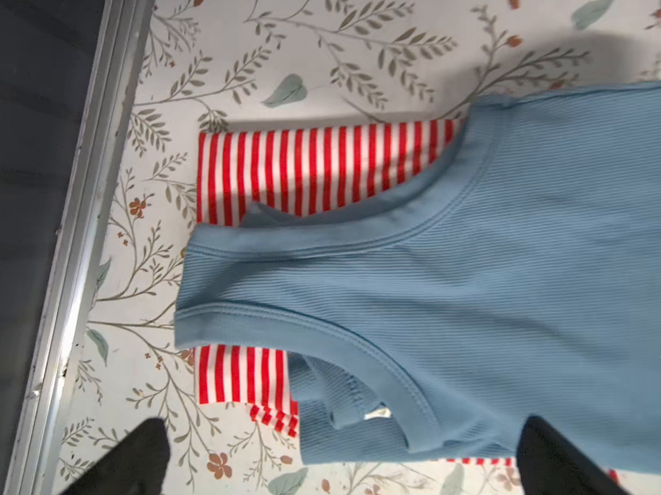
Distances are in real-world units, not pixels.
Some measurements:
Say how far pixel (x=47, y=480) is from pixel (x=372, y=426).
27.4 cm
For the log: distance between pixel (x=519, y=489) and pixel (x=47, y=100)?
43.2 cm
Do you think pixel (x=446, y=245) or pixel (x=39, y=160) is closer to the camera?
Pixel (x=446, y=245)
